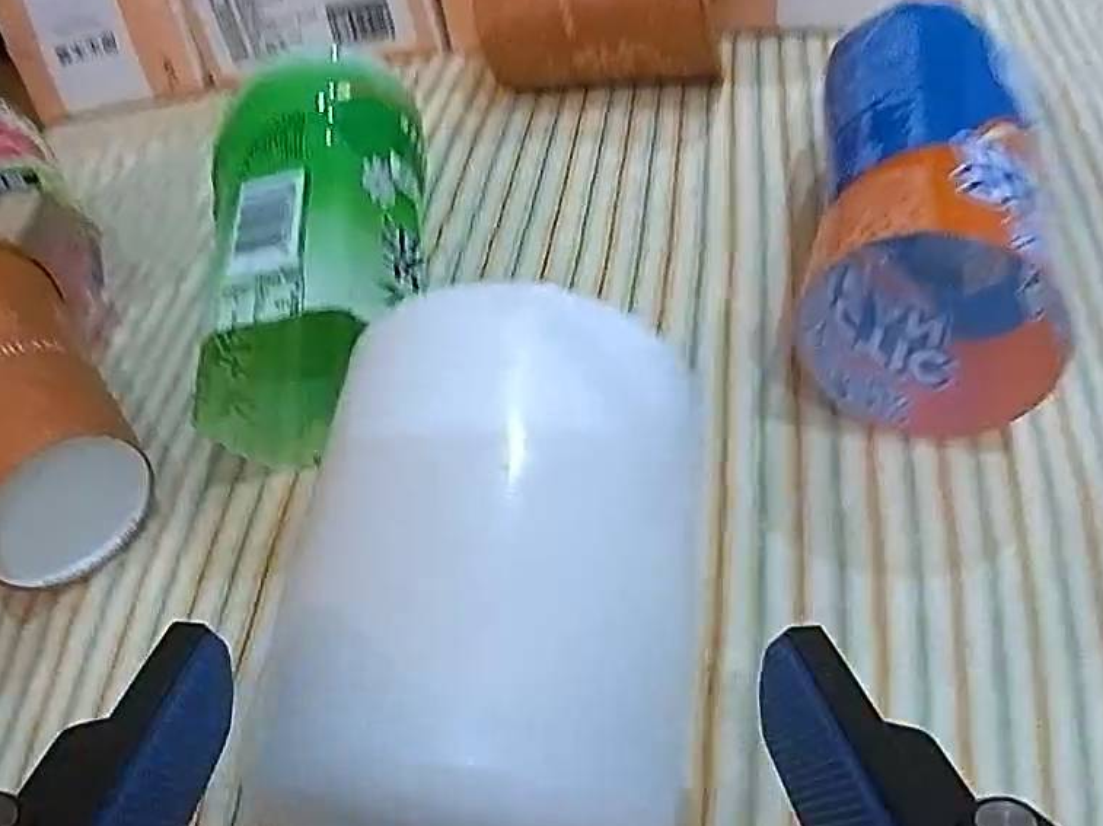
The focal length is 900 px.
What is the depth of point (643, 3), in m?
0.285
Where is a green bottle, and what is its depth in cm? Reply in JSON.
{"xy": [322, 142], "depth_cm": 23.2}
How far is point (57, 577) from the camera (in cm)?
21.9
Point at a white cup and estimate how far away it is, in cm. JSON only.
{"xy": [475, 701], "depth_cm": 12.2}
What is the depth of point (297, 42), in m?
0.371
